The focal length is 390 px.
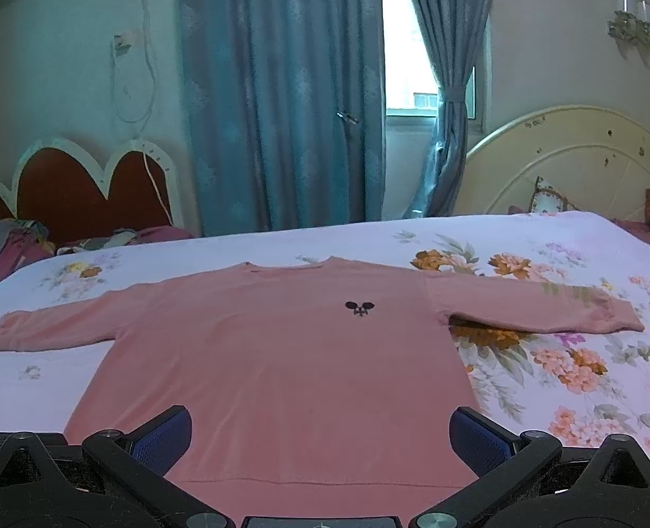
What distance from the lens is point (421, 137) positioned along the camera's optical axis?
169.9cm

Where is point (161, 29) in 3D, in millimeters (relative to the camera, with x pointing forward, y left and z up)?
(1462, 739, 1112)

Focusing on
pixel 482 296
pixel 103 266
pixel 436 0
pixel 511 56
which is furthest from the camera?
pixel 511 56

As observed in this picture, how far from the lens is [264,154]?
163.9 centimetres

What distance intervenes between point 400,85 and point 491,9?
2.008 ft

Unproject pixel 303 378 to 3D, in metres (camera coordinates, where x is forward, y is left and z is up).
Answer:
(0.459, 0.026, -0.137)

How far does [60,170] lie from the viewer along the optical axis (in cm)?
162.8

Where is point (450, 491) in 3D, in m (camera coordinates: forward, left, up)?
(0.297, -0.115, -0.202)

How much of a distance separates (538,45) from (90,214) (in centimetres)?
234.5

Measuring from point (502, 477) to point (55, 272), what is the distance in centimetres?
105.9

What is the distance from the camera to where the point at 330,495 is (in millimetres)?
305

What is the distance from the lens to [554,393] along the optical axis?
401 mm

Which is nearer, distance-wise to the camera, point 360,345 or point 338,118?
point 360,345

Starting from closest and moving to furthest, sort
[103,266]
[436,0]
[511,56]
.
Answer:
[103,266] → [436,0] → [511,56]

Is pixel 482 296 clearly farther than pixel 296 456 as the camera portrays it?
Yes

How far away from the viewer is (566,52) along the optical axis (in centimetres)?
147.5

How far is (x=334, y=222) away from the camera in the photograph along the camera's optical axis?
1.76 m

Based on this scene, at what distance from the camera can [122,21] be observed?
4.668 feet

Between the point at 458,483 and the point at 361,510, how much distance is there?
95 millimetres

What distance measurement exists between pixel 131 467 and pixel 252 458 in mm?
316

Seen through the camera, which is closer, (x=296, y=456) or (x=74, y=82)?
(x=296, y=456)

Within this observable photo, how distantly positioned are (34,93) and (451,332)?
2.22m

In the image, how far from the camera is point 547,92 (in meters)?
1.56
